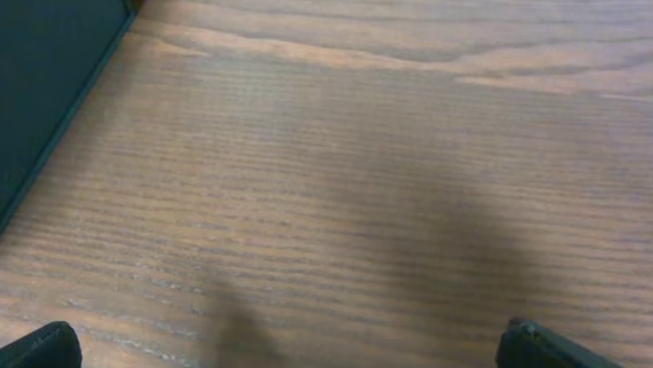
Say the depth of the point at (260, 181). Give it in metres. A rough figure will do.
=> About 0.20 metres.
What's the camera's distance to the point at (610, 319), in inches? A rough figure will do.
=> About 7 inches.
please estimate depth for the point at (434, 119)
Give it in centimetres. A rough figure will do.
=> About 23 centimetres.
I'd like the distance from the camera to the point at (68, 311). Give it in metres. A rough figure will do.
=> About 0.15 metres.
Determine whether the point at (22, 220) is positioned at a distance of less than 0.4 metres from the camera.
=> Yes.
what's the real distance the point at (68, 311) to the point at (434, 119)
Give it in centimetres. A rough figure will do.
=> About 19 centimetres.
